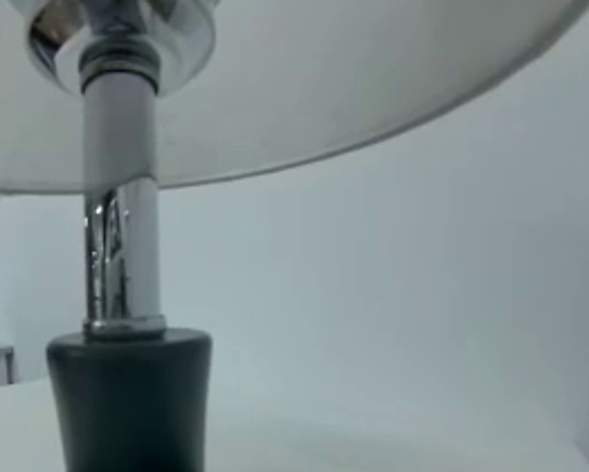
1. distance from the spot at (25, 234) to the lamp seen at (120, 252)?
1049 millimetres
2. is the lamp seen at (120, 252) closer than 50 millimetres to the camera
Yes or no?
no
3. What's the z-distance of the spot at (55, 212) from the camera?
748 millimetres
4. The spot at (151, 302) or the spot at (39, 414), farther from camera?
the spot at (39, 414)
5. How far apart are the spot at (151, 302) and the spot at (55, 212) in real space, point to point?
894 millimetres
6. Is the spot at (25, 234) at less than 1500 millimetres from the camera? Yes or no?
yes
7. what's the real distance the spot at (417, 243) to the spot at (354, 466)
235 millimetres
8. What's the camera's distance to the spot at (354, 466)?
288 millimetres
